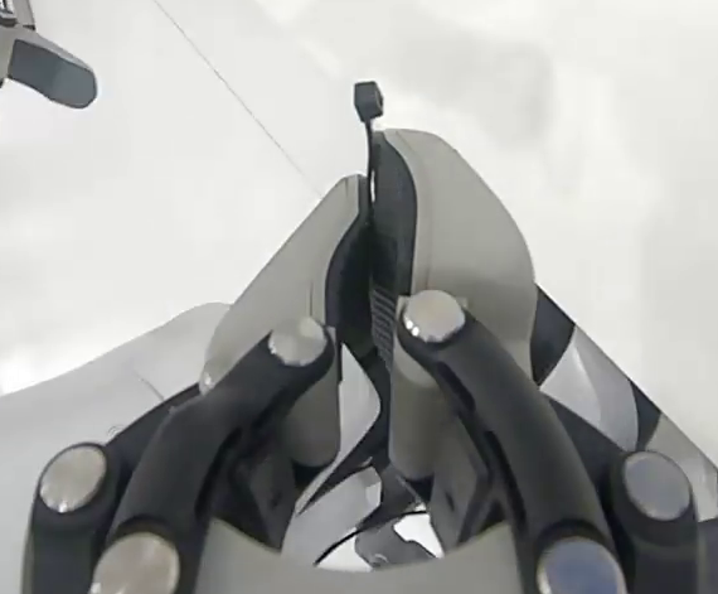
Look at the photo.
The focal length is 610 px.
The picture puts the point at (573, 449) at a depth of 3.0 inches.
The camera sees the point at (92, 535) at a depth of 2.9 inches.
In this image, the depth of the point at (200, 246) is roughly 72.7 inches.
